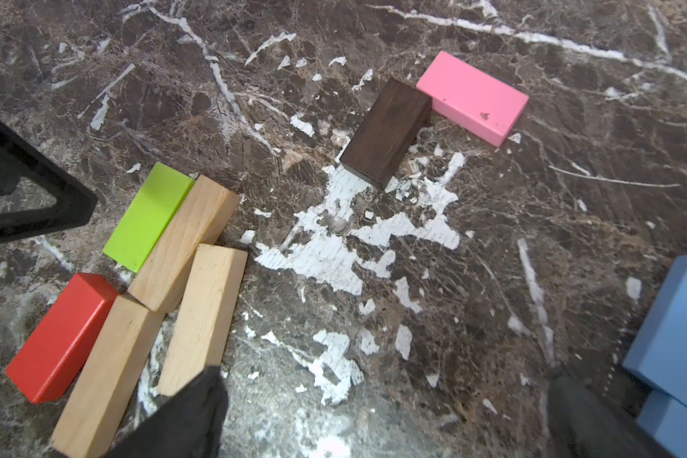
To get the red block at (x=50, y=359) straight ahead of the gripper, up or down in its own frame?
down
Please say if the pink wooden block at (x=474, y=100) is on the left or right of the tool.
right
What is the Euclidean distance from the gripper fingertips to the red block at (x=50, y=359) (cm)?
21.3
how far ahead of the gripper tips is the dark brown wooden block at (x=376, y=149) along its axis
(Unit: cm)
12.2
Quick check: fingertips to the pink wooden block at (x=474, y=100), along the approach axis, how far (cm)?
13.4
